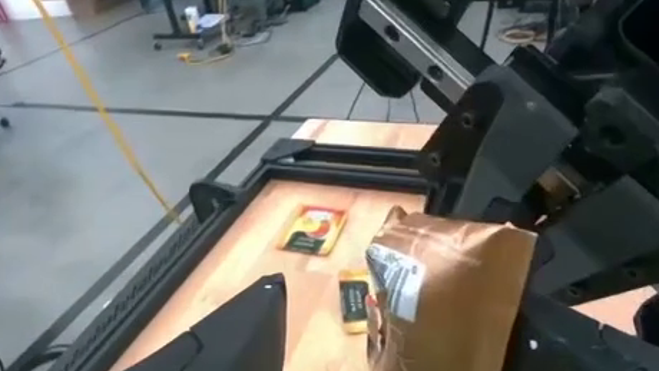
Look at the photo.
Of the two, pixel <558, 194> and pixel <225, 367>, the farther is pixel <558, 194>.
The distance between the camera and pixel <317, 284> comes out to 475mm.
From the viewpoint of this photo, pixel <532, 341> is 75mm away.
Measured from the camera, pixel <297, 284> is 480mm away.
